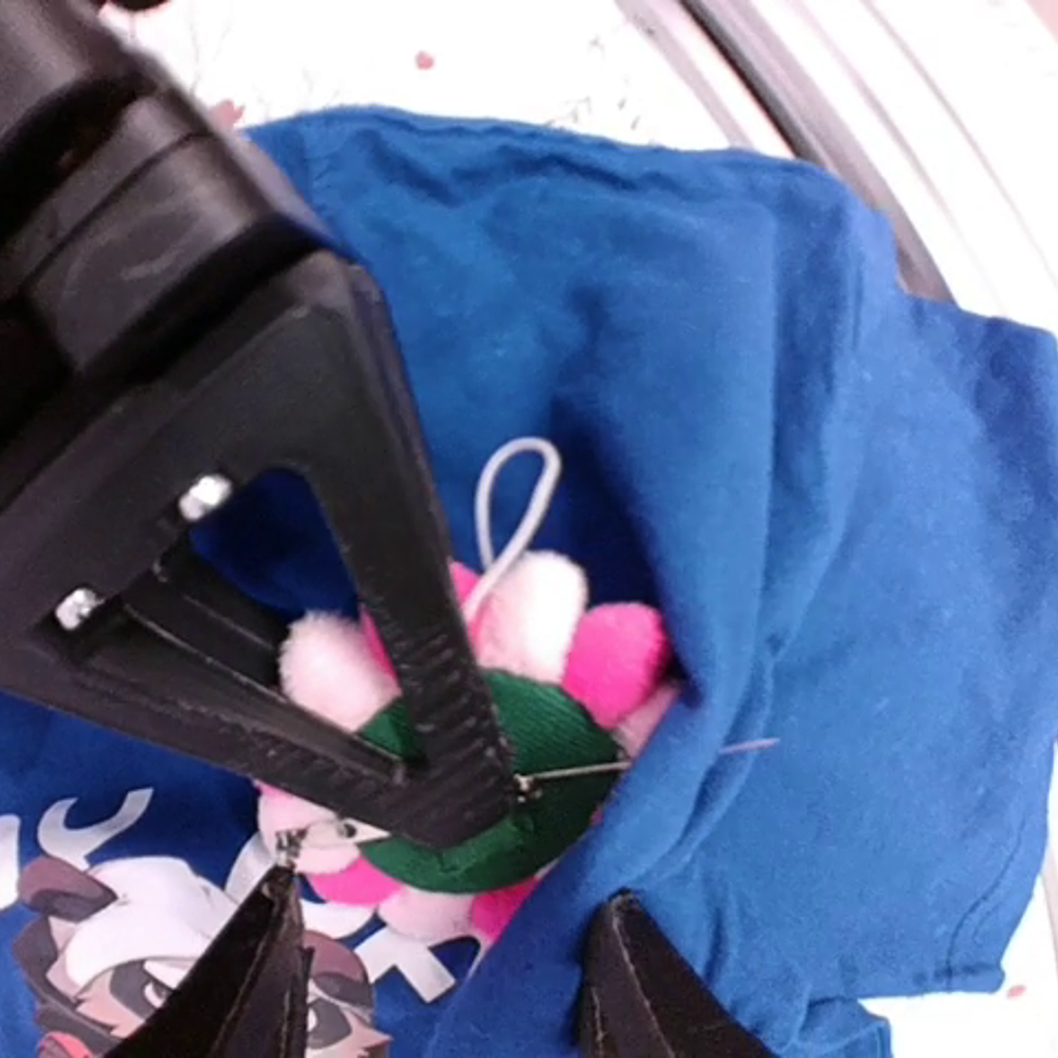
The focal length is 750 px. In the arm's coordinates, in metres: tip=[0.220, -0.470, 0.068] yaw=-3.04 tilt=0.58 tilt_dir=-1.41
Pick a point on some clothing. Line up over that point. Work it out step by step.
Clothing: pixel (821, 463)
Where the gripper would land: (447, 862)
Offset right in the image ≈ 0.076 m
Offset up in the image ≈ 0.070 m
Image right, in the arm's axes = (cos(yaw), sin(yaw)) = (cos(-3.04), sin(-3.04)) = (-0.995, -0.101)
Image up, in the arm's axes = (-sin(yaw), cos(yaw)) = (0.101, -0.995)
Move = offset right × image right + offset up × image up = 0.076 × (-0.995, -0.101) + 0.070 × (0.101, -0.995) = (-0.069, -0.077) m
Goal = tip + move = (0.220, -0.470) + (-0.069, -0.077) = (0.151, -0.547) m
Length of the move = √((-0.069)² + (-0.077)²) = 0.103 m
Lined up already (within 0.02 m)? 0.103 ≥ 0.02, so no
